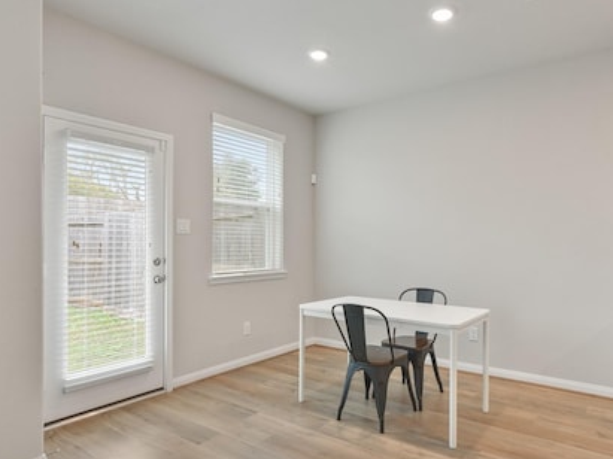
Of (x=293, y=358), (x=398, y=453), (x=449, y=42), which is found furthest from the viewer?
(x=293, y=358)

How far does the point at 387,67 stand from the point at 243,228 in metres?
2.06

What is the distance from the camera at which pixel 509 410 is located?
9.02 feet

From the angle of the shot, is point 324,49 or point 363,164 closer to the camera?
point 324,49

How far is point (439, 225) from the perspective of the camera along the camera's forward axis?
12.7 ft

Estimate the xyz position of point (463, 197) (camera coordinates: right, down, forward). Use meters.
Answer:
(1.51, -0.31, 3.72)

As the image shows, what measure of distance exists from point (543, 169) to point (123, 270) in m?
3.47

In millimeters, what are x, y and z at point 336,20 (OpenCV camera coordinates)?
(228, -1428, 2845)

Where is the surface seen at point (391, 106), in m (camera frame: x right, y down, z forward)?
(0.93, -1.30, 4.28)

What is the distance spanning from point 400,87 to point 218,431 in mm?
3329

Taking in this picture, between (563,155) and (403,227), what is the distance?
163 cm

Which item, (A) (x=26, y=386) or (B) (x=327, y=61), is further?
(B) (x=327, y=61)

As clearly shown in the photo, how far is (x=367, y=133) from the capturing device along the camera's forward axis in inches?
177

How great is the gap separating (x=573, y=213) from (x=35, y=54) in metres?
3.74

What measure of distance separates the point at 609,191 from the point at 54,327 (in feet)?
13.5

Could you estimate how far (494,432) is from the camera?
96.3 inches

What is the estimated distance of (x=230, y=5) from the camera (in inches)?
110

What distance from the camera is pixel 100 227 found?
318 centimetres

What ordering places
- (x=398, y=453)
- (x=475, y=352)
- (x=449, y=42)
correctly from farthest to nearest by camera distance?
(x=475, y=352) → (x=449, y=42) → (x=398, y=453)

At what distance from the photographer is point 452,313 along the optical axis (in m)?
2.71

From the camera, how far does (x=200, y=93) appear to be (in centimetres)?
388

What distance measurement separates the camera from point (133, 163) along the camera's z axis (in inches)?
134

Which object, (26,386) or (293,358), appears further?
(293,358)
